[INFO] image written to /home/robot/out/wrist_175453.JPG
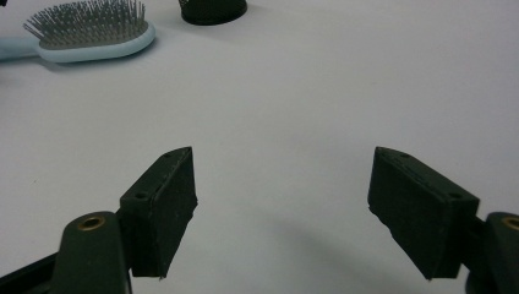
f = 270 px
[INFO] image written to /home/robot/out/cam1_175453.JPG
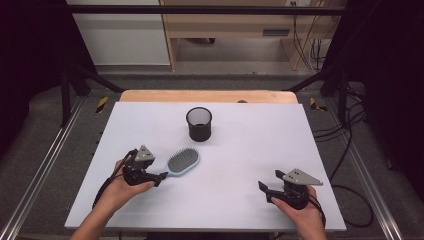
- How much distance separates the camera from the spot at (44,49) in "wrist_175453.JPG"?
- 26.4 cm.
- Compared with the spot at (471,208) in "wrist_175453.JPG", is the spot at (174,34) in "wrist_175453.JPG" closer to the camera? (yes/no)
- No.
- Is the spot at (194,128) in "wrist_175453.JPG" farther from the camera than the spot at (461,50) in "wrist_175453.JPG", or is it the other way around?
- The spot at (461,50) in "wrist_175453.JPG".
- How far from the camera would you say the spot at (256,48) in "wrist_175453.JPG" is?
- 26.4 cm.
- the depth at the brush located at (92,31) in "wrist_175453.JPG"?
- 27.0 cm.
